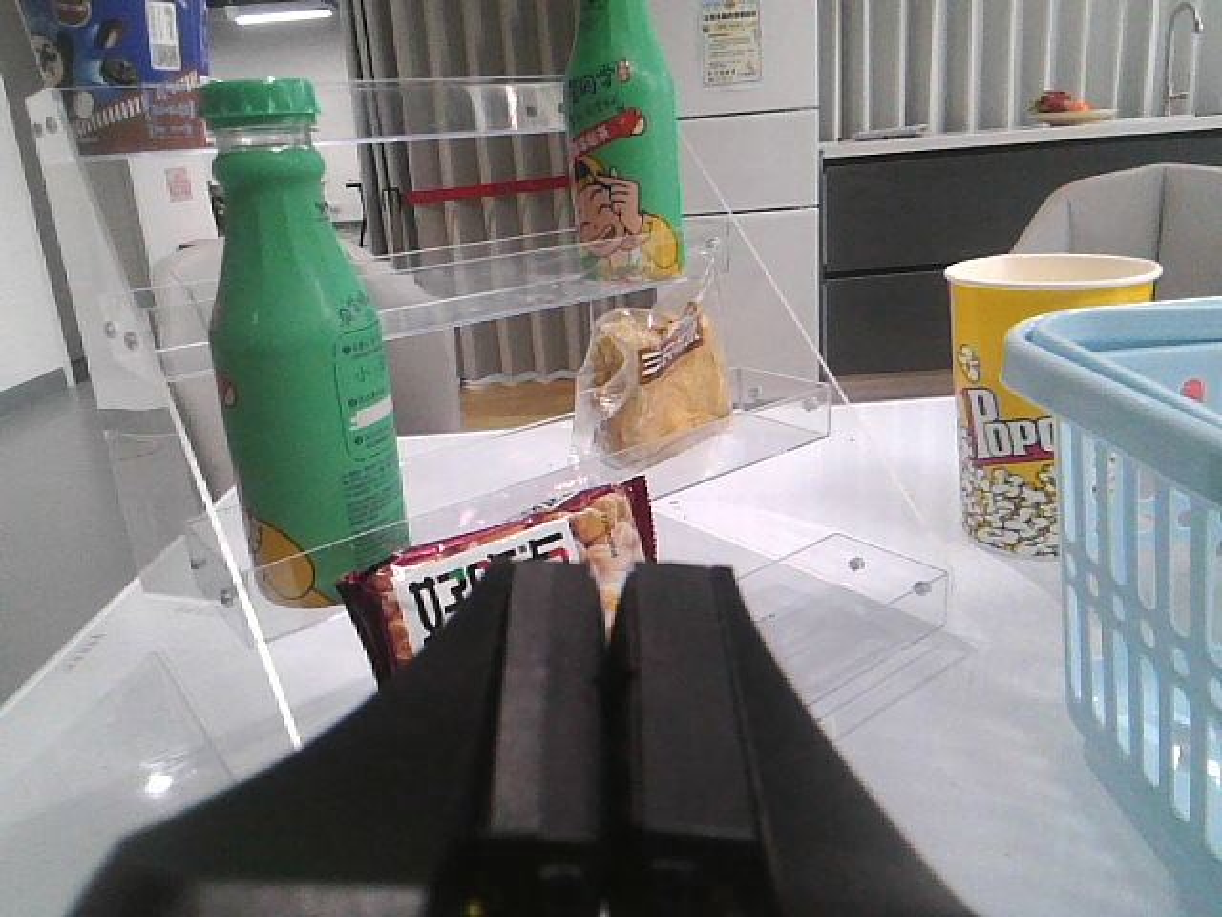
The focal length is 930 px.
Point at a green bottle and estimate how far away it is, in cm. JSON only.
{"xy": [296, 365], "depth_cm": 35.5}
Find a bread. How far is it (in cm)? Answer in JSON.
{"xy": [650, 375], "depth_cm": 47.9}
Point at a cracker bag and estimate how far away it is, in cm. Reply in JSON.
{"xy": [443, 572], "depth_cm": 35.9}
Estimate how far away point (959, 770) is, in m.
0.413
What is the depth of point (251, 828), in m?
0.063
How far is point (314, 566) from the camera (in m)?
0.373
